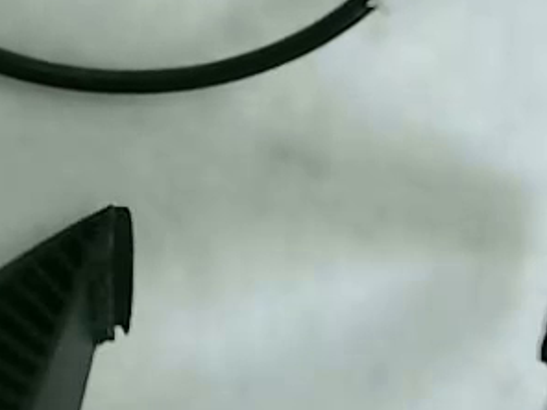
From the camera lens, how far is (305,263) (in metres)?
0.13

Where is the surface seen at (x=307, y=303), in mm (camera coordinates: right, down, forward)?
(5, 15, 130)

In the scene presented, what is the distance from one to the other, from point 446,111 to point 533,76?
0.042ft

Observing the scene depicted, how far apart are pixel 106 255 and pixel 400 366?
51 mm

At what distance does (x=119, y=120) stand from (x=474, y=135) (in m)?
0.05

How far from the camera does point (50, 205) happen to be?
4.77 inches

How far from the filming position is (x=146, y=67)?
11.5cm

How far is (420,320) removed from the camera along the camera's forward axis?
13.3cm

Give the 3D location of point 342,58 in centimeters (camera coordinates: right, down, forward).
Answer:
(1.0, -2.1, 11.9)

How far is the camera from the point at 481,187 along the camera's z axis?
0.13m

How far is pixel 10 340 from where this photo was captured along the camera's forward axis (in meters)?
0.10

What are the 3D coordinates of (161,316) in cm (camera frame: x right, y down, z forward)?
(-1.7, 1.7, 12.9)

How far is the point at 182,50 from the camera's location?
0.12 m

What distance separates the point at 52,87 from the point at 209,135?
0.93 inches

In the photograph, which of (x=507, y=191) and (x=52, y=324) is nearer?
(x=52, y=324)

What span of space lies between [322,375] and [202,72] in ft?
0.17

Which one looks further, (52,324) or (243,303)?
(243,303)

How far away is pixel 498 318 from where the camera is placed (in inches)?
5.27

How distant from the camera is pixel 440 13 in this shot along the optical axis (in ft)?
0.39
